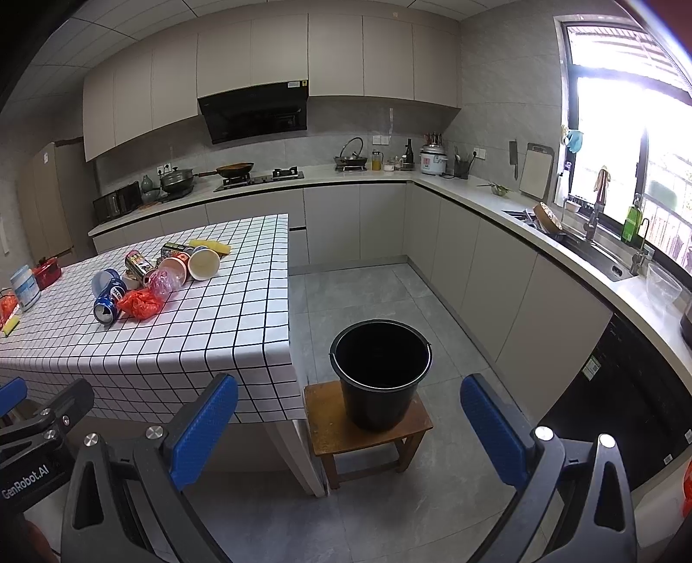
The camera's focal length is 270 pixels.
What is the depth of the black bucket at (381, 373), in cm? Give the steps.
Physical size ≈ 29.0 cm
Opposite edges: (348, 417), (399, 321)
Apparent size = √((399 - 348)² + (417 - 321)²) = 109 px
Depth = focal length × physical size / apparent size = 270 × 29.0 / 109 = 71.8 cm
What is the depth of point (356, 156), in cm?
205.0
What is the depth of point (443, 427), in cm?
105.9
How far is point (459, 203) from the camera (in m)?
1.365
